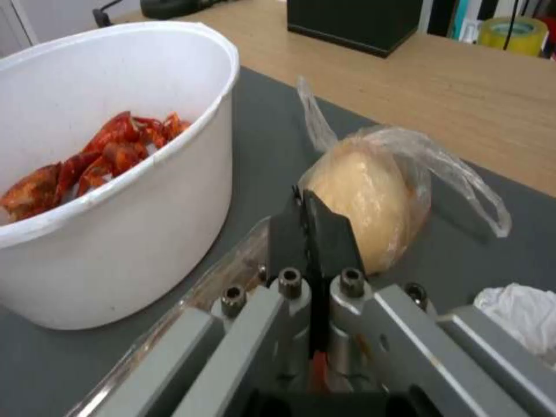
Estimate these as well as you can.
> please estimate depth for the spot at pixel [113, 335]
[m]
0.198
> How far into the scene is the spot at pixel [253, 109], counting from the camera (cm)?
36.2
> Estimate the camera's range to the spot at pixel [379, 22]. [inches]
16.5
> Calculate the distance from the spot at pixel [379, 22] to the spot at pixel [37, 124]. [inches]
17.0
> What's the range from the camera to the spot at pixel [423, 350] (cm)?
6.4
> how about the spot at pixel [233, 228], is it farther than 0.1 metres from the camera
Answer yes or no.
yes
